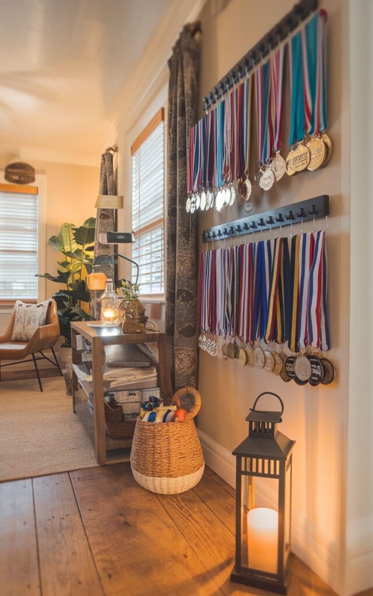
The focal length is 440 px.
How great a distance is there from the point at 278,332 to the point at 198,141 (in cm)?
117

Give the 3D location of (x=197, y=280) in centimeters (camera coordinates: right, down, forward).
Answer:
(6, -10, 246)

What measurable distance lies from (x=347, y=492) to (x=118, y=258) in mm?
3545

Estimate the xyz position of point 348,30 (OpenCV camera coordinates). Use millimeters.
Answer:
(499, -827, 1354)

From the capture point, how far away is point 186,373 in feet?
7.96

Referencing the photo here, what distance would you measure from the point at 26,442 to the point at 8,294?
2.94m

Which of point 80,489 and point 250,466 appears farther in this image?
point 80,489

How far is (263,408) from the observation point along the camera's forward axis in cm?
189

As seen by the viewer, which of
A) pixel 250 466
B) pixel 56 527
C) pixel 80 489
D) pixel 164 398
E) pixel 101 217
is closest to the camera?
pixel 250 466

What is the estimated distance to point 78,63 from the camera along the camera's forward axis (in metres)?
3.32

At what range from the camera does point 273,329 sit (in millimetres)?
1685

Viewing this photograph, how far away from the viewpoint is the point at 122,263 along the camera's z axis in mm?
4461

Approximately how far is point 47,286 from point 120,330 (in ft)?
10.0

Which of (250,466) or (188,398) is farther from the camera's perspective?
(188,398)

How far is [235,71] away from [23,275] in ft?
13.4

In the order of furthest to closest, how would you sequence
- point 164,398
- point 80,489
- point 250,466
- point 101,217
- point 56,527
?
point 101,217 → point 164,398 → point 80,489 → point 56,527 → point 250,466

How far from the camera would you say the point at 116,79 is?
3.58 metres

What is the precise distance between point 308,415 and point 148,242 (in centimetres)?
231

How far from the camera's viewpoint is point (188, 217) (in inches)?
96.0

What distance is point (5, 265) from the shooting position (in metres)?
5.29

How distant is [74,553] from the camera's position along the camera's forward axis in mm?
1587

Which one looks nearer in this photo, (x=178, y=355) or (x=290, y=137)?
(x=290, y=137)

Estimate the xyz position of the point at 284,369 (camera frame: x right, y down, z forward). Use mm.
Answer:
(372, 272, 1672)
